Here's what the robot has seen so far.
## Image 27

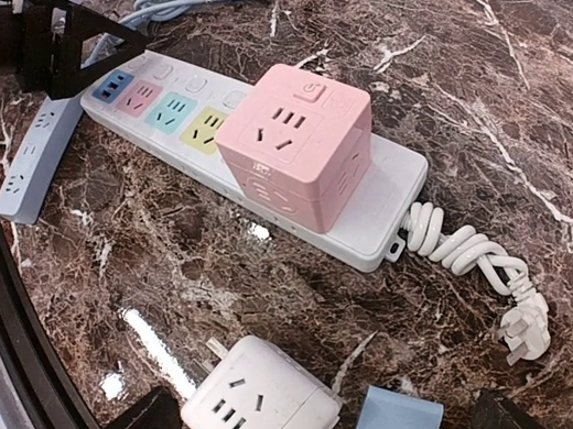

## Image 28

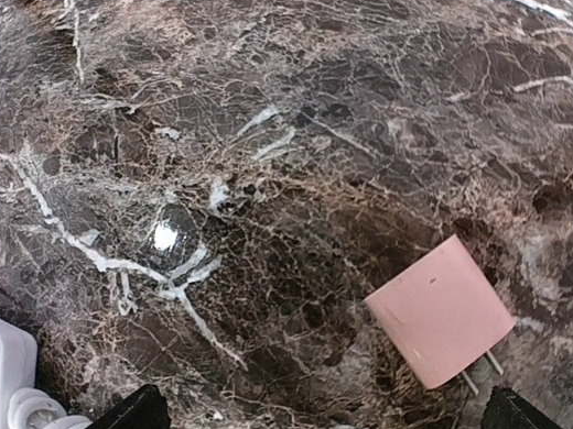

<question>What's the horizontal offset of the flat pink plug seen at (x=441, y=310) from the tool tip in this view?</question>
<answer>Right 1.6 in</answer>
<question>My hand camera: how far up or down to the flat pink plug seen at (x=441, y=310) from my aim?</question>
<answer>Up 0.2 in</answer>
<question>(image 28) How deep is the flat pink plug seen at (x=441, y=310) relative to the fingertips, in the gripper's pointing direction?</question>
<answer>1.5 in</answer>
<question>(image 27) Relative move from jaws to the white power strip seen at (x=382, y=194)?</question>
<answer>Right 1.3 in, up 0.3 in, forward 5.6 in</answer>
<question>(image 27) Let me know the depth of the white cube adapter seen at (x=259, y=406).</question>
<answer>6.0 in</answer>
